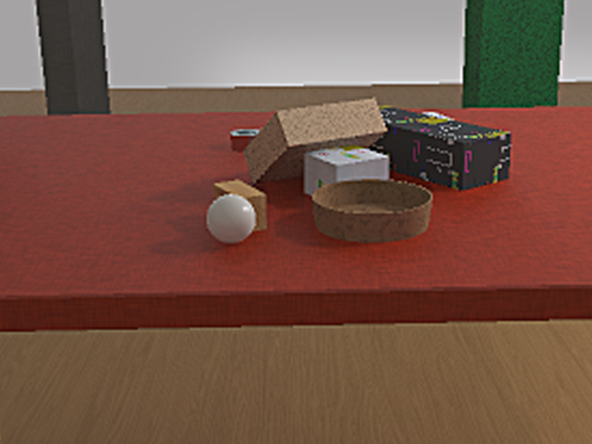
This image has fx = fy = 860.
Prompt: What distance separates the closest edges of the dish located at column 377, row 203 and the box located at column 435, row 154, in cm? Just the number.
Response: 8.9

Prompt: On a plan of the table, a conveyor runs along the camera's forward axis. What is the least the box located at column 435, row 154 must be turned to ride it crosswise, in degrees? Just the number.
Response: 54

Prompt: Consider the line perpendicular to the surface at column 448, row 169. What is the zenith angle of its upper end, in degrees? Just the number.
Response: 90

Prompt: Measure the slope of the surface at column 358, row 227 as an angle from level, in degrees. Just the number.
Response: 83

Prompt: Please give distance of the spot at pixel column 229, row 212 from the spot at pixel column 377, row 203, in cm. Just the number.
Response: 18.0

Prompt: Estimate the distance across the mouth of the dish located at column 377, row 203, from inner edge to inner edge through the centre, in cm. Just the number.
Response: 10.8

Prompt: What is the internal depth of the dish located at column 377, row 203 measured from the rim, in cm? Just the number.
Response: 2.4

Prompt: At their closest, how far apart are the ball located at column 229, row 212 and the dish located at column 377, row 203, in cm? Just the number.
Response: 5.8

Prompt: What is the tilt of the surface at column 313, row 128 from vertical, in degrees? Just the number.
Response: 36

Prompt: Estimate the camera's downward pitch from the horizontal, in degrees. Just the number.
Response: 18

